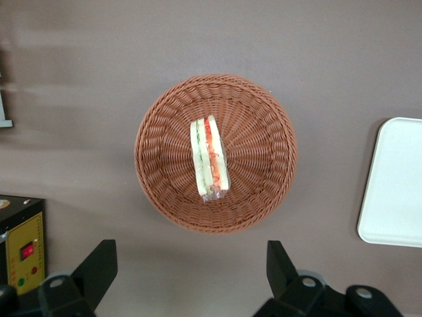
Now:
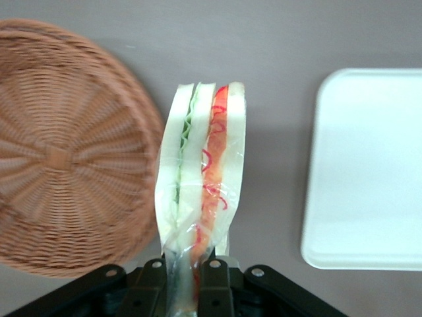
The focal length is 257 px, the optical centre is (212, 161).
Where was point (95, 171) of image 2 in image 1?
[238, 165]
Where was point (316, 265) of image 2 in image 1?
[366, 240]
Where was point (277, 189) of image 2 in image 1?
[346, 187]
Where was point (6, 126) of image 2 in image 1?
[186, 132]
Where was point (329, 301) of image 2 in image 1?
[371, 268]
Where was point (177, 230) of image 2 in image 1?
moved
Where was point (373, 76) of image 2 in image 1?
[412, 122]
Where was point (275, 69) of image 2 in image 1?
[355, 113]
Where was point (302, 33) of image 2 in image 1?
[373, 94]
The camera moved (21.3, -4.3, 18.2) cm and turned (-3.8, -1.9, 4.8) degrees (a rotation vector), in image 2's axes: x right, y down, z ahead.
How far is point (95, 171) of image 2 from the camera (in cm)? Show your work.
Match in image 1: (238, 165)
Lens distortion: small
Corrected for the turn = (238, 165) rotated by (3.8, 1.9, -4.8) degrees = (246, 145)
Parallax in x = 246 - 95 = 151 px
Pixels from centre = 246 - 212 = 34 px
Depth = (focal length * move right - pixels from centre * move ahead) / parallax = (257 * 21.3 - 34 * 18.2) / 151 = (5474.1 - 618.8) / 151 = 4855.3 / 151 = 32.2 cm
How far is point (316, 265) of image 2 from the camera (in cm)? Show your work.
Match in image 1: (366, 240)
Lens distortion: small
Corrected for the turn = (366, 240) rotated by (3.8, 1.9, -4.8) degrees = (381, 210)
Parallax in x = 381 - 316 = 65 px
Pixels from centre = 381 - 212 = 169 px
Depth = (focal length * move right - pixels from centre * move ahead) / parallax = (257 * 21.3 - 169 * 18.2) / 65 = (5474.1 - 3075.8) / 65 = 2398.3 / 65 = 36.9 cm
